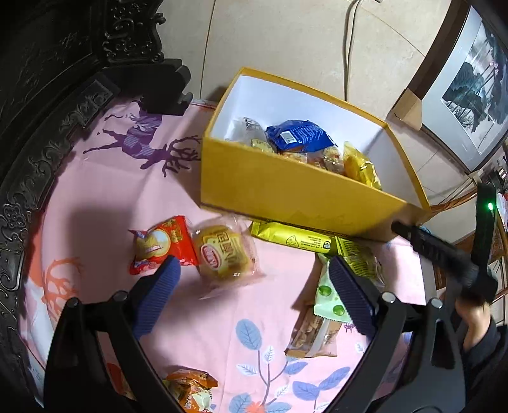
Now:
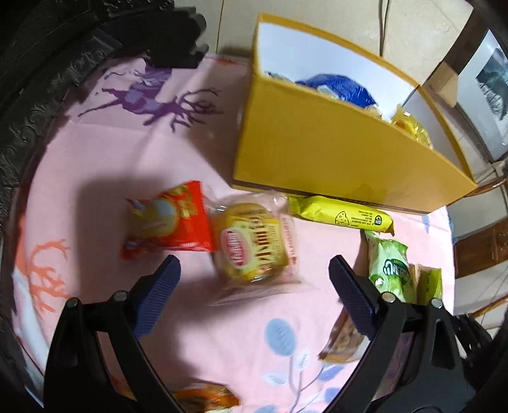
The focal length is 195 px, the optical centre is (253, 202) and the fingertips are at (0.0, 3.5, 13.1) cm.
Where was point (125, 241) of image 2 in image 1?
[133, 261]
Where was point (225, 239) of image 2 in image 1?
[203, 252]
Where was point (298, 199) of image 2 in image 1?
[259, 224]
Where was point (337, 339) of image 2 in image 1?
[296, 337]
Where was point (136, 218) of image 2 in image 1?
[139, 244]
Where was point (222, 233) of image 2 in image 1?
[201, 249]
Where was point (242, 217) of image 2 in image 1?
[213, 235]
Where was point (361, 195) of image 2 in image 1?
[313, 224]
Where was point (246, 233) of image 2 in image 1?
[217, 246]
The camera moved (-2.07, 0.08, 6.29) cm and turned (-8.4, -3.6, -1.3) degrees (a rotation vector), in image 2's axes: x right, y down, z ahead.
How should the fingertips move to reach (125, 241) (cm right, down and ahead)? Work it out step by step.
In image 1: (133, 261)
Lens distortion: too large to triangulate
Depth ≈ 14.8 cm
Right of the camera ≈ -11.7 cm
Down from the camera ≈ 3.6 cm
Offset = (right, down, depth) − fingertips = (-11.7, 3.6, 14.8) − (0.0, 3.5, 13.1) = (-11.7, 0.1, 1.7) cm
Would the fingertips close on that exact spot? no
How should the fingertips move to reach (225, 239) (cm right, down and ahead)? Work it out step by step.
In image 1: (203, 252)
Lens distortion: too large to triangulate
Depth ≈ 13.9 cm
Right of the camera = (x − centre x) × depth ÷ focal length = (225 − 253) × 13.9 ÷ 195 = -2.0 cm
Down from the camera = (y − centre y) × depth ÷ focal length = (239 − 202) × 13.9 ÷ 195 = 2.6 cm
Offset = (right, down, depth) − fingertips = (-2.0, 2.6, 13.9) − (0.0, 3.5, 13.1) = (-2.0, -0.9, 0.8) cm
Would the fingertips close on that exact spot? maybe
